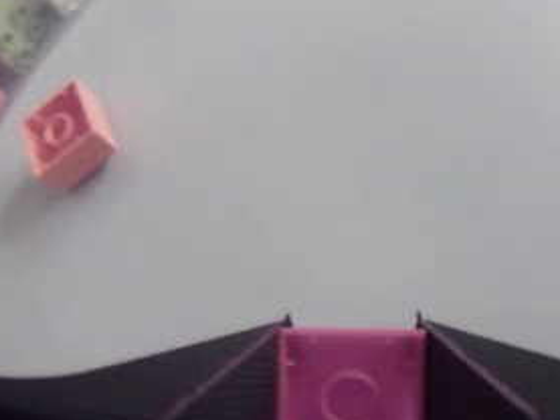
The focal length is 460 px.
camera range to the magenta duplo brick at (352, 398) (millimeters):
89
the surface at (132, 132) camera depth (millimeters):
182
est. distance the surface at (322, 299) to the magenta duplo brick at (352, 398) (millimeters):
59
